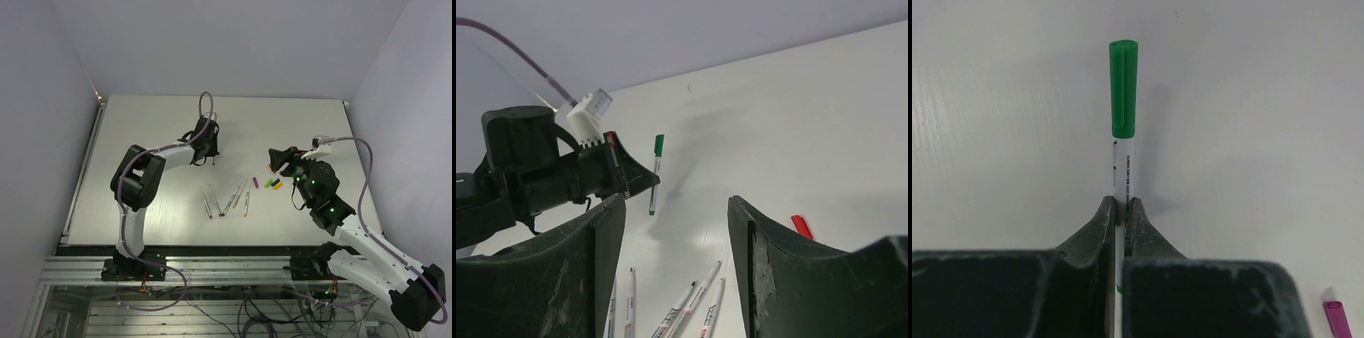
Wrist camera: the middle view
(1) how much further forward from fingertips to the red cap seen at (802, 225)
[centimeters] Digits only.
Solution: 8.5
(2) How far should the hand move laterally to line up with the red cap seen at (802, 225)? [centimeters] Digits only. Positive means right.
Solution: +14.9
